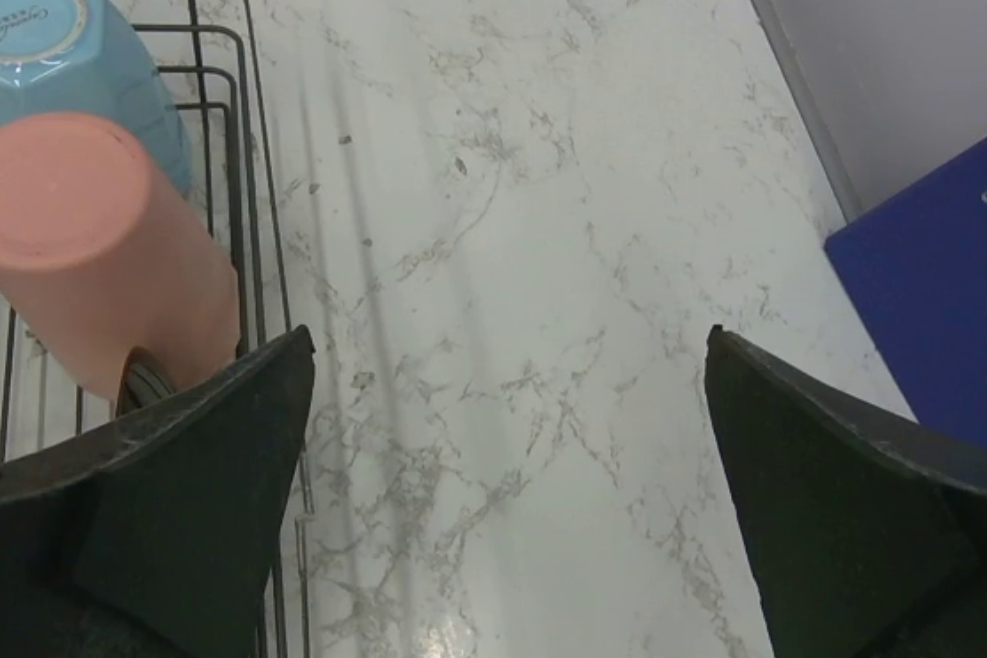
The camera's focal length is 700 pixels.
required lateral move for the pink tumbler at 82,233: left
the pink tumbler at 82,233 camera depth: 8.8 in
